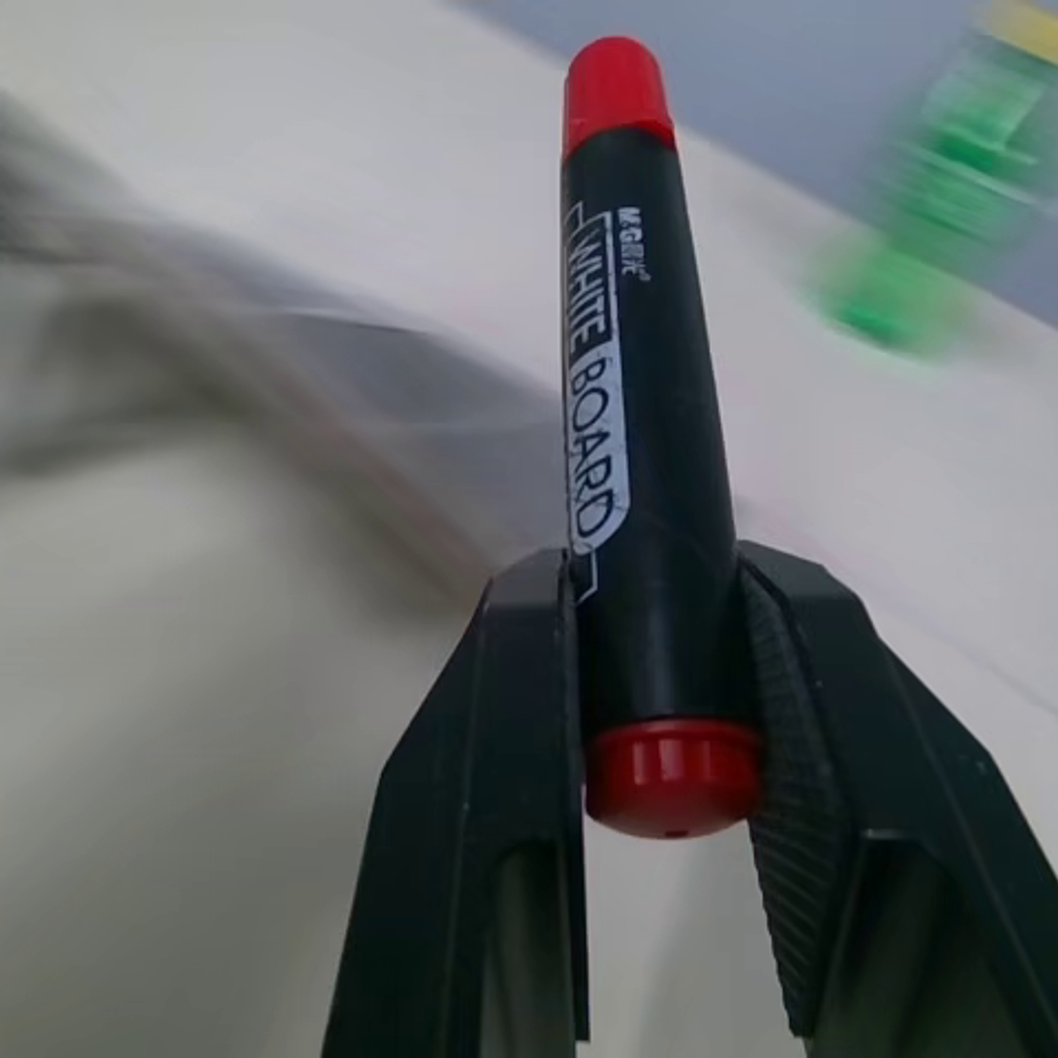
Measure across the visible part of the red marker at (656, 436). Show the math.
True span ~ 1.8 cm
Edges: (566, 443), (722, 431)
Apparent span = sqrt((722 - 566)**2 + (443 - 431)**2) = 156 px
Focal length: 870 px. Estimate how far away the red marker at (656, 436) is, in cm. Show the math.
Depth = focal length * true span / apparent span = 870 * 1.8 / 156 = 10.0 cm
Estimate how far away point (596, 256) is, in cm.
11.3
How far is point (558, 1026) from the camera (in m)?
0.06
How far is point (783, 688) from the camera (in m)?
0.07
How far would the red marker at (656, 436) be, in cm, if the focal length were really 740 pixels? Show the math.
Depth = focal length * true span / apparent span = 740 * 1.8 / 156 = 8.5 cm
